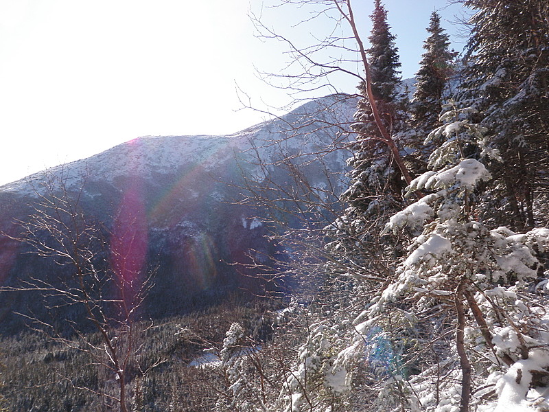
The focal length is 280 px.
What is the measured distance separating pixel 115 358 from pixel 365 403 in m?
3.67

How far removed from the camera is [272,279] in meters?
4.41

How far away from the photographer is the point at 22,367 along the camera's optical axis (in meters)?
67.9

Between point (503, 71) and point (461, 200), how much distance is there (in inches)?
332

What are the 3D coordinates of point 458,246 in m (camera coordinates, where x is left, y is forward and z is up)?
(-1.38, 2.12, -0.31)

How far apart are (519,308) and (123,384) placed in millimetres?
4343

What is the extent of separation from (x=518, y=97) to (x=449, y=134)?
24.6 feet

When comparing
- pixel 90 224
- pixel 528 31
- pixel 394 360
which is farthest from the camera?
pixel 528 31

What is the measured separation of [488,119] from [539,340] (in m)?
7.89

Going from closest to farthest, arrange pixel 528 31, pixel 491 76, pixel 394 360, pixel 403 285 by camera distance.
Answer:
pixel 403 285 → pixel 394 360 → pixel 528 31 → pixel 491 76

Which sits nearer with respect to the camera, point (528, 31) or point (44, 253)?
point (44, 253)

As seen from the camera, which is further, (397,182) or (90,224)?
(397,182)

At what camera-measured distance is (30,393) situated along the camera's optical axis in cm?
5844

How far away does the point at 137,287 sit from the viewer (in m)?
4.29

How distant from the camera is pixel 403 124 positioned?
956 centimetres

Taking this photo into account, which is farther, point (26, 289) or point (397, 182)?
point (397, 182)

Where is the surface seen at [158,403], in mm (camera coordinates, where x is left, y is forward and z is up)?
(21227, 51781, -36005)

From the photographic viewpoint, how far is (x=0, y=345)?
75.0 meters

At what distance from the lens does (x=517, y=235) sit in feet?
7.15

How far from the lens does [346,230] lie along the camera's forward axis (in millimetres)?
3793

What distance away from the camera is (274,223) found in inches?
165

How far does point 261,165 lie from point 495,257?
2.40 meters

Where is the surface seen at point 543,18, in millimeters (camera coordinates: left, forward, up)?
(-5245, 5539, 3664)
